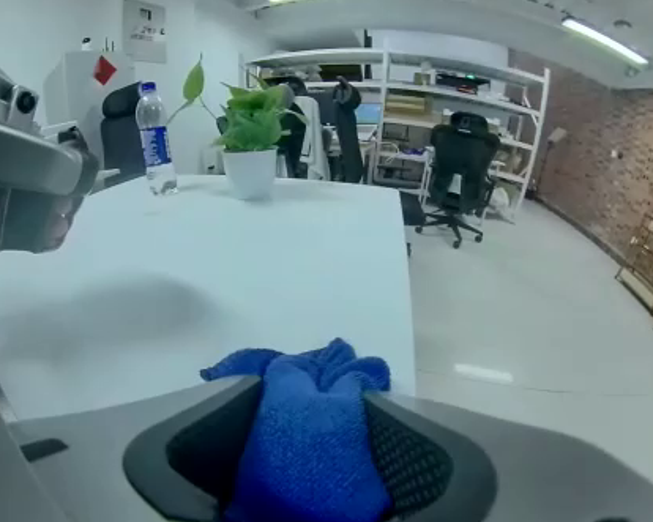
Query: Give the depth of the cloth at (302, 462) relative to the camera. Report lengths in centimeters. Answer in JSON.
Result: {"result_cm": 7.3}
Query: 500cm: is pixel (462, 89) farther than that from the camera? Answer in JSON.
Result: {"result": false}
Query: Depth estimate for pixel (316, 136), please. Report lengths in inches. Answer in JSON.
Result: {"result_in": 55.9}
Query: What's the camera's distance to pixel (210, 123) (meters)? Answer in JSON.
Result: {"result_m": 2.557}
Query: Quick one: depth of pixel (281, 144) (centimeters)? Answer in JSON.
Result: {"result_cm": 154.5}
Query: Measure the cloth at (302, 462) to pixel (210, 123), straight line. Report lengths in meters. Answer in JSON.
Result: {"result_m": 3.378}
